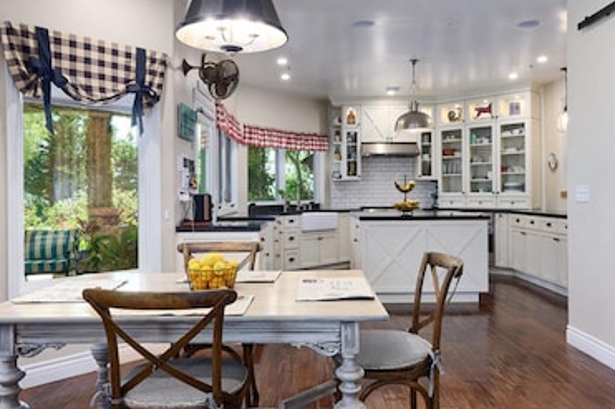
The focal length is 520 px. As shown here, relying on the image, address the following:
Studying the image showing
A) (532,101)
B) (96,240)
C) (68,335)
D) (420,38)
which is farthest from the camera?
(532,101)

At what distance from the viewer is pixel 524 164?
7144mm

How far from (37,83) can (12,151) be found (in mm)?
446

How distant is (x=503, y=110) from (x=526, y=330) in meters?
3.96

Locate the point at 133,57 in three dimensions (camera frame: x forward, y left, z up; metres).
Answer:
(3.49, 1.19, 1.02)

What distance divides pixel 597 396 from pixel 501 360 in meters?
0.72

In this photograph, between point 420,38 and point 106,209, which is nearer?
point 106,209

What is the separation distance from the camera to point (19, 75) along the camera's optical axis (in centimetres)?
304

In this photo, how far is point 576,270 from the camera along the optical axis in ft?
12.9

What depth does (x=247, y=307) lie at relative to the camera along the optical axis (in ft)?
6.56

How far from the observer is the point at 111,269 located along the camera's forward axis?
3702mm

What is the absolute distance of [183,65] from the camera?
13.4ft

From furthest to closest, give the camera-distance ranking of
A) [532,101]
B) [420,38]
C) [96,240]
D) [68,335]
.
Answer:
[532,101] → [420,38] → [96,240] → [68,335]

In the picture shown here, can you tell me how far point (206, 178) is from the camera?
6.04m

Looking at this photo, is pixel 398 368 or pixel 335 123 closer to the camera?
pixel 398 368

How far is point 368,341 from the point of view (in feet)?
7.71

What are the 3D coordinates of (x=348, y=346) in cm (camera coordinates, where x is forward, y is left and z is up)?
(191, -15, -52)

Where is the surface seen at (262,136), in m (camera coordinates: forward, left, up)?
(7.37, 0.64, 0.99)

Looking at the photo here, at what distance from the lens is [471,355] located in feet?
12.5

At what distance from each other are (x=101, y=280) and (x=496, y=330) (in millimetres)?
3308

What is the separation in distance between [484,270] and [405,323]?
134 centimetres

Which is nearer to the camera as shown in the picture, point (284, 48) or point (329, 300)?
point (329, 300)

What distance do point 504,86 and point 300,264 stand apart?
12.6 ft
